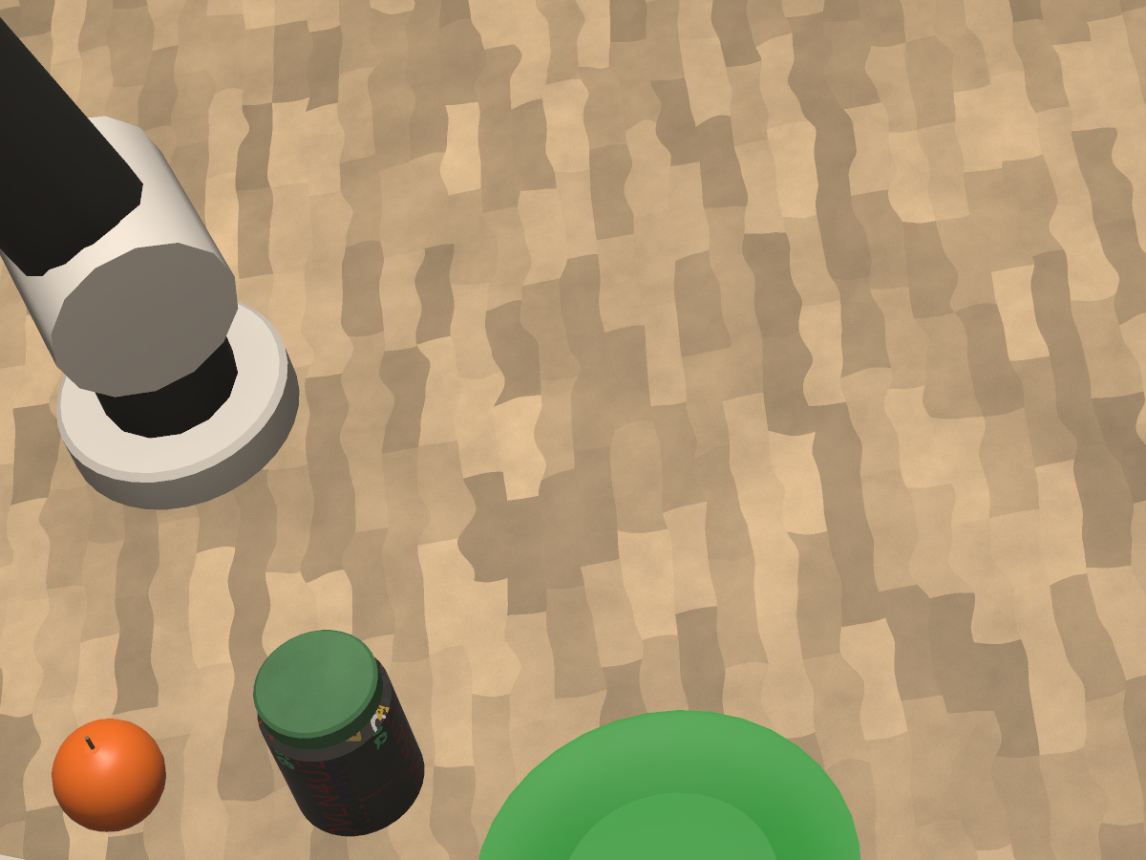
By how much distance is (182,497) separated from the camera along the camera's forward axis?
168.7cm

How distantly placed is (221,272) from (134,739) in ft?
0.859

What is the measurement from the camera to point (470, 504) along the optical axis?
1.661 meters

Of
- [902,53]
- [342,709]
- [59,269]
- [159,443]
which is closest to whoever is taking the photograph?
[342,709]

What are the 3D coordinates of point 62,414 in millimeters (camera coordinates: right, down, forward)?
(-306, -9, 1716)

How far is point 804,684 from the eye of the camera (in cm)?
154.2

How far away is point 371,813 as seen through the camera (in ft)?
4.968

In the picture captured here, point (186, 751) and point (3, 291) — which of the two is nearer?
point (186, 751)

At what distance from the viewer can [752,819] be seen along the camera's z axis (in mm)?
1492

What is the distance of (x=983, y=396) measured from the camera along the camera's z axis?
5.380 feet

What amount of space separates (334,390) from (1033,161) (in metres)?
0.447

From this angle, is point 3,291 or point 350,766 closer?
point 350,766

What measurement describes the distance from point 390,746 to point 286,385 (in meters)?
0.297

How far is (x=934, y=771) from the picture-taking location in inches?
58.81

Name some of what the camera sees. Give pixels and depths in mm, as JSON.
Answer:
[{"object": "jar", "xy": [338, 733], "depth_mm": 1459}]

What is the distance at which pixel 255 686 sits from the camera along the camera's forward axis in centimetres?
148.2

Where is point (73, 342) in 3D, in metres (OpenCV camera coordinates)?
(-0.275, -0.048, 1.577)

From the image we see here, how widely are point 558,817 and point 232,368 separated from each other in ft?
1.200
